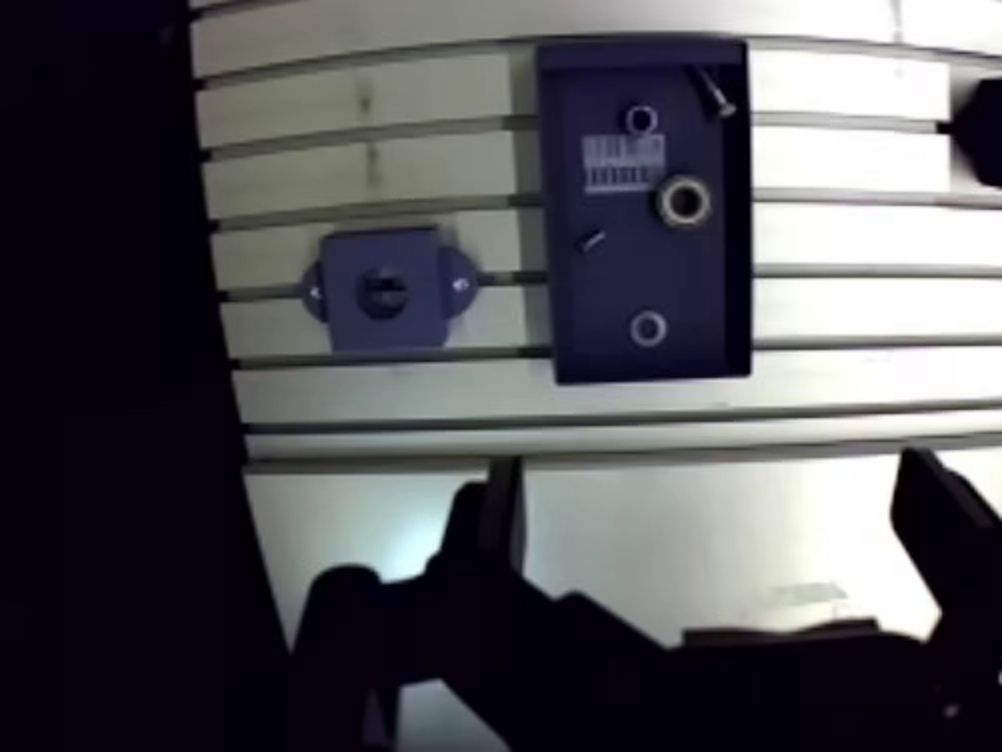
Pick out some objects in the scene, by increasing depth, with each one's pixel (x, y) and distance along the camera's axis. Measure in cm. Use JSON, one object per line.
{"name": "small metal nut", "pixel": [639, 121], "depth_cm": 44.9}
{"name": "dark blue box", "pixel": [645, 143], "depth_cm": 45.5}
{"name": "small metal nut", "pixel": [683, 203], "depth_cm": 46.6}
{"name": "small metal nut", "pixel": [649, 329], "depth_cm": 49.5}

